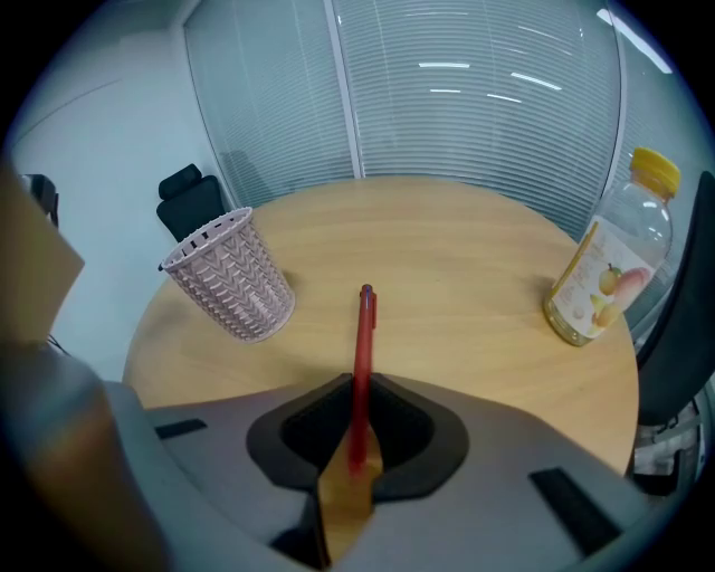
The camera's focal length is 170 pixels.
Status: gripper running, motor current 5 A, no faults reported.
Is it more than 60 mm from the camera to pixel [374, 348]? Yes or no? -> Yes
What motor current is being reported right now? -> 5 A
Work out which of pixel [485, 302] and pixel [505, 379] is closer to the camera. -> Closer: pixel [505, 379]
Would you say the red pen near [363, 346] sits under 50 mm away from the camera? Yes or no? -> No
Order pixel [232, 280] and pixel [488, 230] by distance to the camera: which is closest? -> Should be pixel [232, 280].
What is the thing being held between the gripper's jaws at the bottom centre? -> A red pen
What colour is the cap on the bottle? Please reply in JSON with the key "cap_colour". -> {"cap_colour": "yellow"}
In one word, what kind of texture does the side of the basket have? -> Woven
